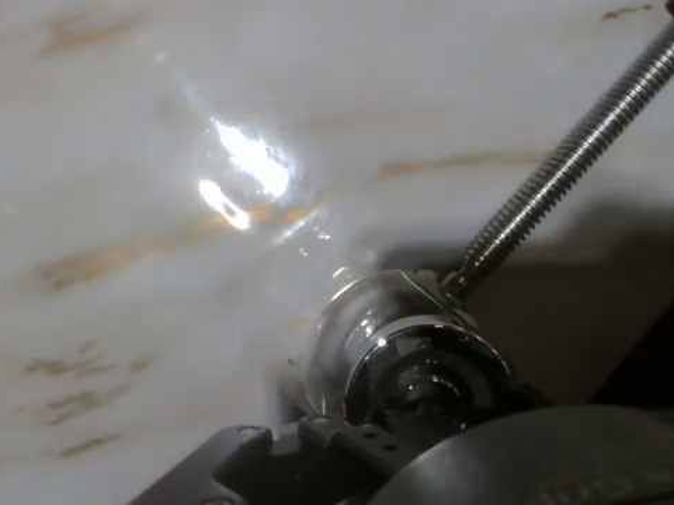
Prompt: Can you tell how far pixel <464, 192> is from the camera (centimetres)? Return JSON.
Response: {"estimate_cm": 27.2}

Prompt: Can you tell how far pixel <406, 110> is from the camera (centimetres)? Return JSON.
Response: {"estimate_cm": 26.9}

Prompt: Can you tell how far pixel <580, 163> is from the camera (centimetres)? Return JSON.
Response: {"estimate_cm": 26.1}

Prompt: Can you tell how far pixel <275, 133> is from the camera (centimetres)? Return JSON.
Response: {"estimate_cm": 26.8}

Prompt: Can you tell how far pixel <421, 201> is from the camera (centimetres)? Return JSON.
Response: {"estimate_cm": 27.2}

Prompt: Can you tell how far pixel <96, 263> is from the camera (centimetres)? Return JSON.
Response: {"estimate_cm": 26.9}

